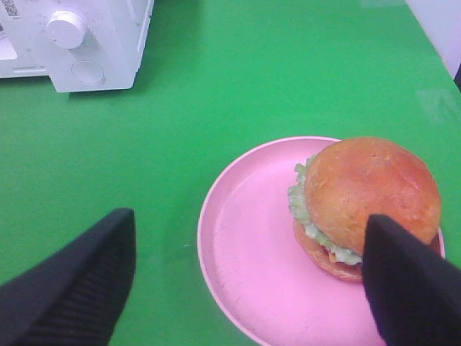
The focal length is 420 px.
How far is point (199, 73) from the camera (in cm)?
55.5
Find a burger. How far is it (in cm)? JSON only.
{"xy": [369, 201], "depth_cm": 30.9}
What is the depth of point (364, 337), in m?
0.333
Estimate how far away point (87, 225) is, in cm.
41.1
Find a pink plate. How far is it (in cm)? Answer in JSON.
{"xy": [253, 256], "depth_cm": 37.9}
